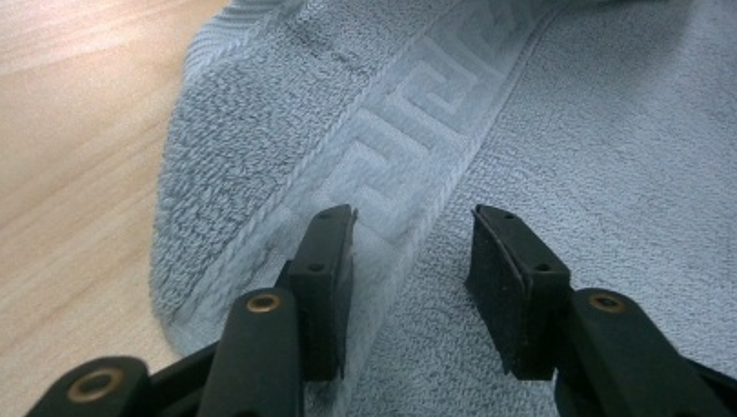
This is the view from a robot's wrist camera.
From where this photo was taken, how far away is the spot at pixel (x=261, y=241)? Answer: The camera is 9.6 centimeters from the spot at pixel (x=261, y=241).
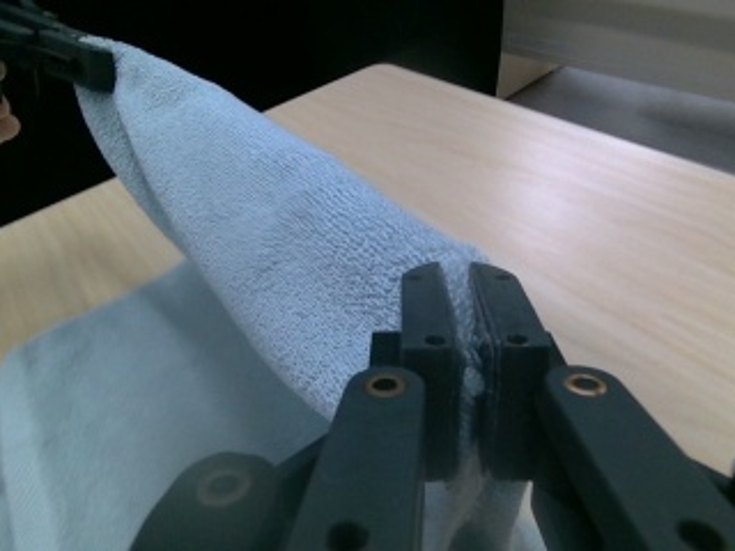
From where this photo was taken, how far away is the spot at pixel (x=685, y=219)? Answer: The camera is 35.9 centimeters from the spot at pixel (x=685, y=219).
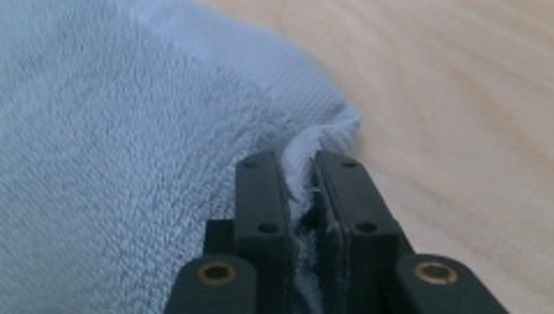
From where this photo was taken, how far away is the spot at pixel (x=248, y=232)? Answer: The camera is 7.6 centimeters from the spot at pixel (x=248, y=232).
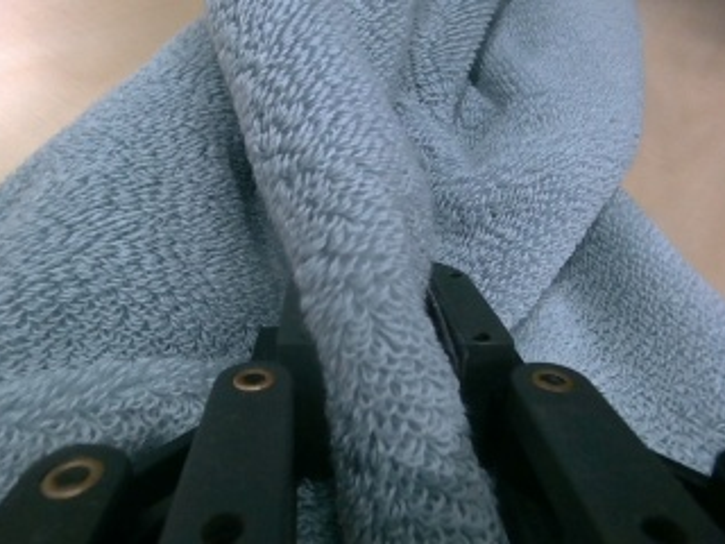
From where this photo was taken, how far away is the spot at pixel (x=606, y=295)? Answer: The camera is 17.3 centimeters from the spot at pixel (x=606, y=295).
